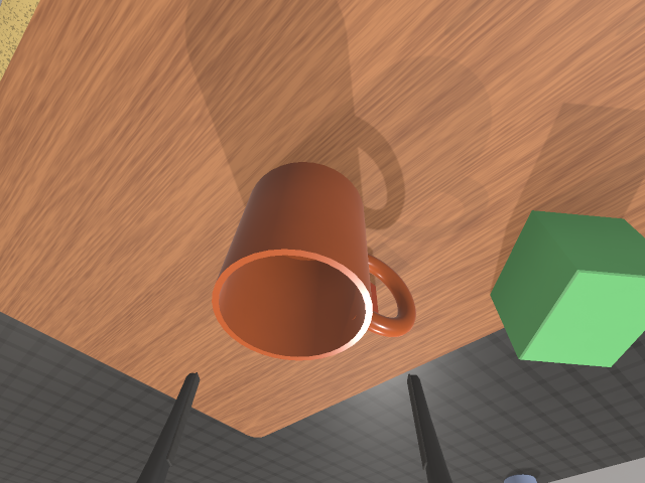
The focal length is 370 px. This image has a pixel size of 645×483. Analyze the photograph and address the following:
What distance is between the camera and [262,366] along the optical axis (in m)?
0.322

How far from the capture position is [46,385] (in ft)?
1.179

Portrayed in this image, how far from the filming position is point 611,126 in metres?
0.186

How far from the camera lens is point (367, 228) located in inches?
9.07

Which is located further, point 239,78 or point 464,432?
point 464,432

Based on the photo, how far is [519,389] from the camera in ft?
1.082

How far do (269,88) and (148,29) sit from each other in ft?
0.193

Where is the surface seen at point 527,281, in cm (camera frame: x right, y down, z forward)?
(11.9, 2.3, 21.4)

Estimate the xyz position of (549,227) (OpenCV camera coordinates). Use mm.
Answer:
(124, -7, 202)

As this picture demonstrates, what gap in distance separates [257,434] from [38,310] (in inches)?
9.47

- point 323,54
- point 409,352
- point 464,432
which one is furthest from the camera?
point 464,432

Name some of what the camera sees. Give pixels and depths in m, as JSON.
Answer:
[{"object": "mug", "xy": [301, 288], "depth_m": 0.221}, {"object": "box", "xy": [573, 289], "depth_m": 0.181}]

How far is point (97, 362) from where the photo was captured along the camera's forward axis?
0.332m

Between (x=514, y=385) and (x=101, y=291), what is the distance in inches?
13.74

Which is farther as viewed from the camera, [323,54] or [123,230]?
[123,230]

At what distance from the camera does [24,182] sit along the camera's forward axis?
0.724 feet

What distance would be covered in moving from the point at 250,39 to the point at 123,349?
27.3cm

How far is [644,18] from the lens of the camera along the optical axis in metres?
0.159
